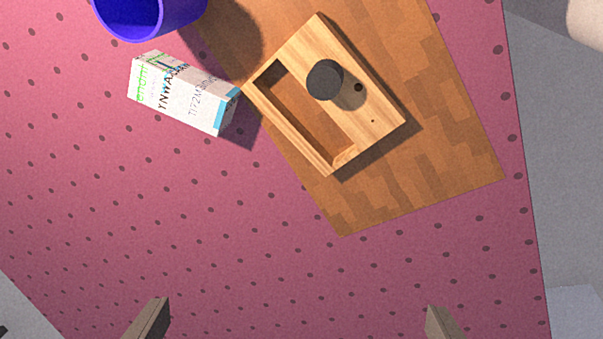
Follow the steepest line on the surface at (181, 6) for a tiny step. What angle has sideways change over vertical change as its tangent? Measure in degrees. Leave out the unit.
1
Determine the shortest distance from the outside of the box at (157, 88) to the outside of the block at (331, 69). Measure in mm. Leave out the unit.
11
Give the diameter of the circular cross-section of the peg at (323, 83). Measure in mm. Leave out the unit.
41
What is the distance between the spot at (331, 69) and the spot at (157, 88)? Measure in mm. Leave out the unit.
226
